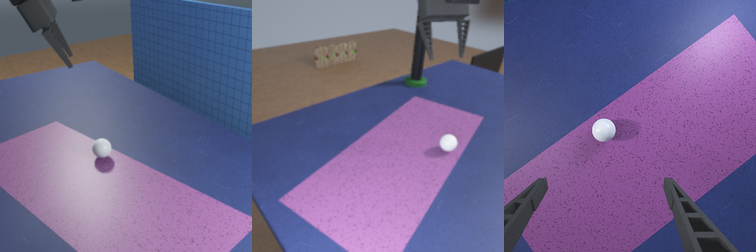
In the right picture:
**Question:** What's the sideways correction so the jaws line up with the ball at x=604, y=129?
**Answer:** 0.9 in left

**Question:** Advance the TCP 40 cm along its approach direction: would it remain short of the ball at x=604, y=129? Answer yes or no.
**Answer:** no

